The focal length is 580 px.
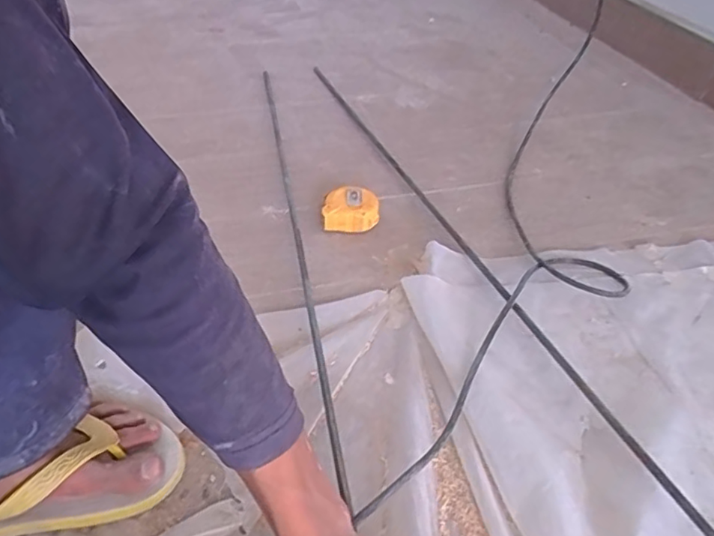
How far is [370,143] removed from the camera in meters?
0.860

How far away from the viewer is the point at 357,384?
1.784ft

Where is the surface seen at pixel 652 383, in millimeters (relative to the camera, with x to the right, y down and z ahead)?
(278, 109, 567)

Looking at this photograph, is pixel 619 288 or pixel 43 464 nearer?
pixel 43 464

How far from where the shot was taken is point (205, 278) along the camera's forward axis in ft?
0.972

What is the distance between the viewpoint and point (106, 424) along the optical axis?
1.487ft

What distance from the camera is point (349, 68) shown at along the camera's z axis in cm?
106.4

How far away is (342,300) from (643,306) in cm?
32.7

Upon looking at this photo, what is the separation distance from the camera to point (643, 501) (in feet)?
1.510

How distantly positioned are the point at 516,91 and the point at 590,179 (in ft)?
0.916

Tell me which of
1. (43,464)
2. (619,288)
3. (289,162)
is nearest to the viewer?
(43,464)

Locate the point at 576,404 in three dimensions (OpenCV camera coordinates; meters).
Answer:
(0.197, 0.123, 0.538)

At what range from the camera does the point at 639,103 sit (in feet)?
3.406

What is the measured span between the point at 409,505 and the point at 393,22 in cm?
103.1

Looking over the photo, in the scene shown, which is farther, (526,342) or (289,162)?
(289,162)

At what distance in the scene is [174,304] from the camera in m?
0.295

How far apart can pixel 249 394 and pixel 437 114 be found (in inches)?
29.33

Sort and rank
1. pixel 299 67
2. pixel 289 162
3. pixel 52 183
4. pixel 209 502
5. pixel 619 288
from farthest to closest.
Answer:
pixel 299 67 > pixel 289 162 > pixel 619 288 > pixel 209 502 > pixel 52 183

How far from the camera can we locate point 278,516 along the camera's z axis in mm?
324

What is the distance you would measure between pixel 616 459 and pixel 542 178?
447 mm

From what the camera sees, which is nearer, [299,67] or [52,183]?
[52,183]

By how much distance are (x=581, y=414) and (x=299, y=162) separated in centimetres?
49.8

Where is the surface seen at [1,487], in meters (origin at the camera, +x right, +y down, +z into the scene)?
(-0.254, 0.157, 0.398)
